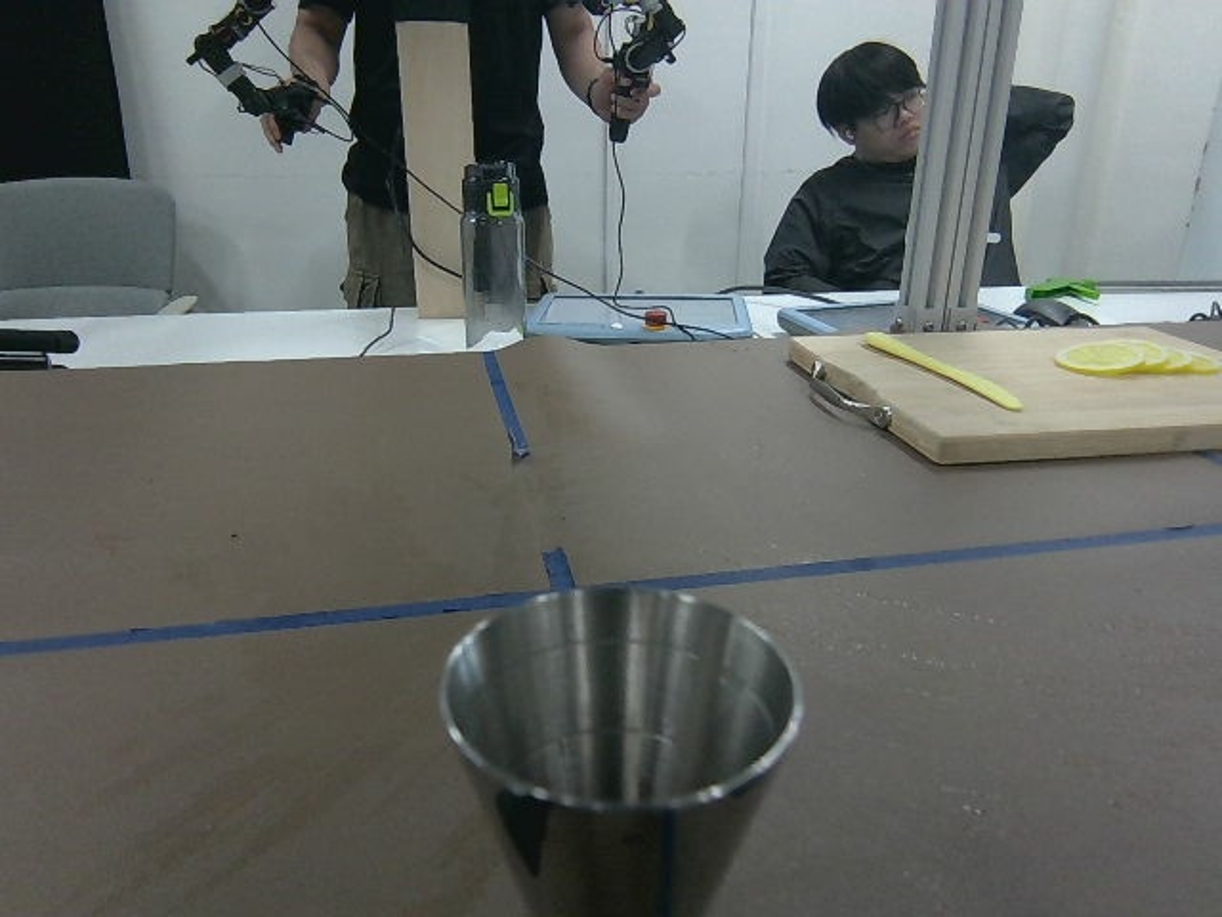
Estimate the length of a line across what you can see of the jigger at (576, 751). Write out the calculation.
Physical size ≈ 4.2 cm
Endpoints: (459, 751), (787, 751)
Size in the image = 787 - 459 = 328 px
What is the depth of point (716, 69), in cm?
255.5
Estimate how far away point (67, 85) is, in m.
2.12
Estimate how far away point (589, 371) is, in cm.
68.1
